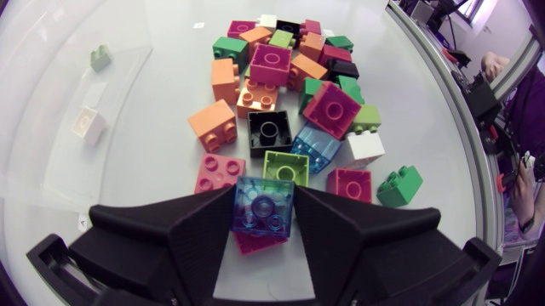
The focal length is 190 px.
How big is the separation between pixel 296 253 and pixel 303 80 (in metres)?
0.149

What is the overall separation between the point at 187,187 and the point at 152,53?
0.192 m

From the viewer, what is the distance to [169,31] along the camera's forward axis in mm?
233

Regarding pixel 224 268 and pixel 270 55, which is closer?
pixel 224 268

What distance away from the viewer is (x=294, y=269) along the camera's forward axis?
120mm

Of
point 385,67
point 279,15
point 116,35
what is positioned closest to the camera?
point 116,35

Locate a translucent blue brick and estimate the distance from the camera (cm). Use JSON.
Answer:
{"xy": [265, 204], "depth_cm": 10.4}

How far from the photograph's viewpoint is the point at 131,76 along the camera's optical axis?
0.590 ft

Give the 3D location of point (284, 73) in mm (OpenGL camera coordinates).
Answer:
(16, 52, -147)

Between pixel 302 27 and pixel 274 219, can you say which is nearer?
pixel 274 219

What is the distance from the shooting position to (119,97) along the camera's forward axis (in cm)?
16.7

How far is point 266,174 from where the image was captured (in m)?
0.133

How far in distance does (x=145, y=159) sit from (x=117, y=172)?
0.034m

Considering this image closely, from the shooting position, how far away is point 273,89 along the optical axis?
0.527 feet

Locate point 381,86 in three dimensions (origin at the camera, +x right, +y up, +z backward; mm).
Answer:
(152, 68, -210)

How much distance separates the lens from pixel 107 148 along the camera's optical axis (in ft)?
0.480

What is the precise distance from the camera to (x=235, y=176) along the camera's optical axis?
131 millimetres

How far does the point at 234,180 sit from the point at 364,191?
0.100 meters
